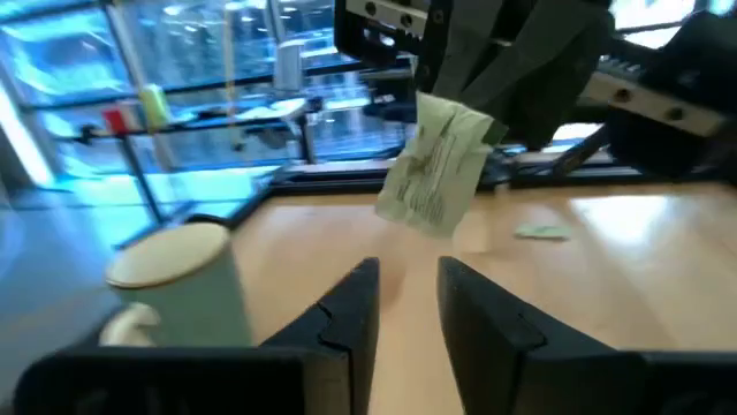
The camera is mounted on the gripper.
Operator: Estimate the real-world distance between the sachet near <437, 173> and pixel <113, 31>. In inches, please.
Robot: They're about 172.4in apart.
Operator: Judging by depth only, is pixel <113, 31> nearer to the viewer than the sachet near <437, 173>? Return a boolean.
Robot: false
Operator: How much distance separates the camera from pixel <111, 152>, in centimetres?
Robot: Around 394.1cm.
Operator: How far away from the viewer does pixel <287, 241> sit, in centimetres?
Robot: Its depth is about 55.0cm.
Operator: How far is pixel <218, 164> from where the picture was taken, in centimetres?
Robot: Estimated at 369.1cm.
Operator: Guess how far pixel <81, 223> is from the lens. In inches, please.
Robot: I'd say 122.7in.
